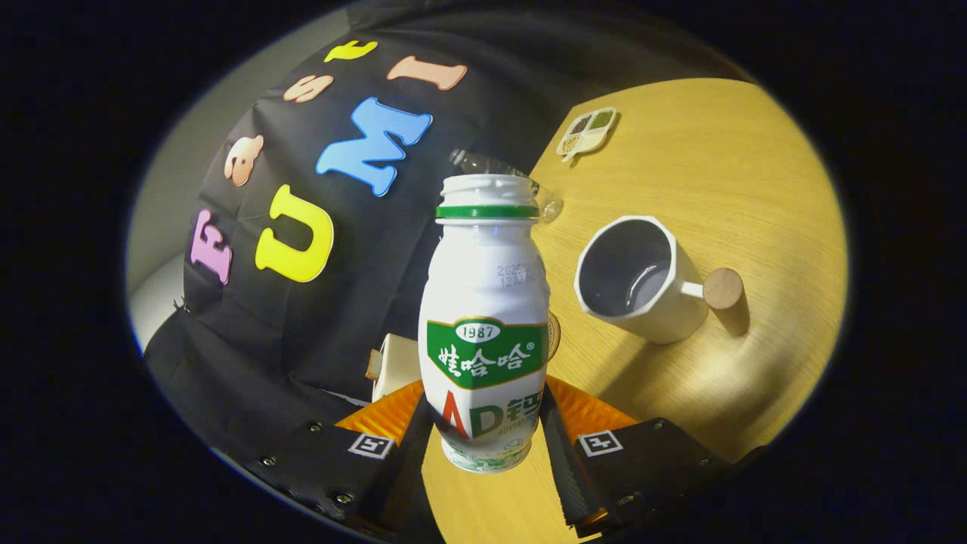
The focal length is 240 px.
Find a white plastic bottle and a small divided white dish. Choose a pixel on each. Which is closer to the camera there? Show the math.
White plastic bottle: at (484, 318), depth ≈ 7.8 cm
Small divided white dish: at (588, 131), depth ≈ 42.6 cm
Compare the depths: 7.8 < 42.6
Closer to the camera: white plastic bottle
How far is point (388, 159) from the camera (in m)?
0.597
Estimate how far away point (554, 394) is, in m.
0.110
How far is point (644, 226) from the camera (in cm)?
12.0
